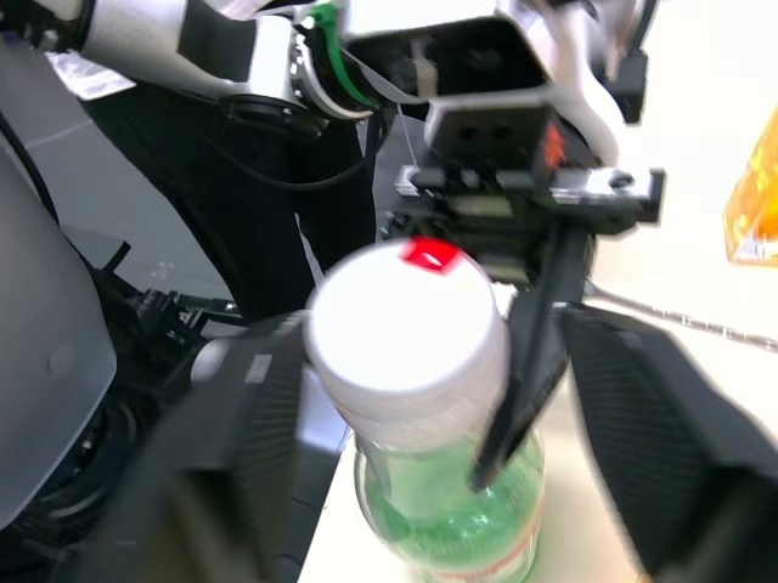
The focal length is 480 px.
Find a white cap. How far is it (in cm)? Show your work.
Location: (406, 333)
Opposite edges: (373, 246), (443, 443)
Size in the image = √((443 − 373)² + (443 − 246)²) = 209 px
Real size ≈ 4.1 cm
Depth = focal length × real size / size in the image = 480 × 4.1 / 209 = 9.4 cm
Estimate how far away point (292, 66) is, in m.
0.28
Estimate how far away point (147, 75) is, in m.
0.28
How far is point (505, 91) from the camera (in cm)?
12.3
